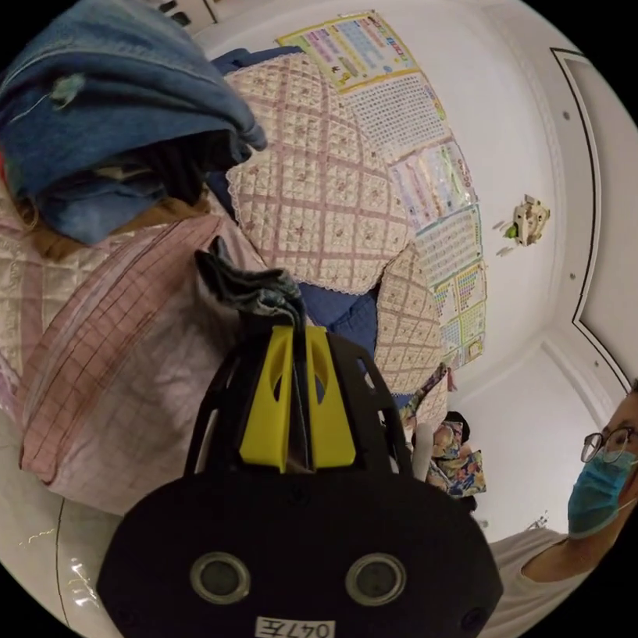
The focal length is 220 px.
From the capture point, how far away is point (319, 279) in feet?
2.911

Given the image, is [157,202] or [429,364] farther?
[429,364]

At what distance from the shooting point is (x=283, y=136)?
0.628m

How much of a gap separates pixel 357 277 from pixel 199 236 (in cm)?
71.7

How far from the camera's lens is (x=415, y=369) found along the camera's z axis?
5.020ft

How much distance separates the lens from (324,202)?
0.772m

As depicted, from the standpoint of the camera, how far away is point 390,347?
4.190ft

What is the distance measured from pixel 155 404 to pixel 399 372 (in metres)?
1.452

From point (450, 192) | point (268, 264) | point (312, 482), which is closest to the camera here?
point (312, 482)

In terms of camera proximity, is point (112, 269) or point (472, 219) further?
point (472, 219)

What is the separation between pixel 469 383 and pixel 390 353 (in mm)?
2753

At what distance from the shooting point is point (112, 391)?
155 mm

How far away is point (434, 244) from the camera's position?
1.559 metres

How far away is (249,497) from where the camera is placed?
0.140ft

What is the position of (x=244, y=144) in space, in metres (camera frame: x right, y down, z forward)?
(-0.127, -0.317, 0.310)

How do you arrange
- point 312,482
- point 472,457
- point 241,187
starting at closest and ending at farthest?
point 312,482, point 241,187, point 472,457

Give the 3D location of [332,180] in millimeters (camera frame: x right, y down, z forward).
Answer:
(59, -531, 759)

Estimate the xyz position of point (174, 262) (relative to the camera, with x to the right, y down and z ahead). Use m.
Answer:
(-0.249, -0.101, 0.325)

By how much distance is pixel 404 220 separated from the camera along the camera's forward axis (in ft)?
3.359

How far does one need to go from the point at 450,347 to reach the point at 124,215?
2865 mm

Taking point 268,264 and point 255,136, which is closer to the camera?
point 255,136

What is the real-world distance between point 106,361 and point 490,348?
3642 mm

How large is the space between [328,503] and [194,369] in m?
0.276
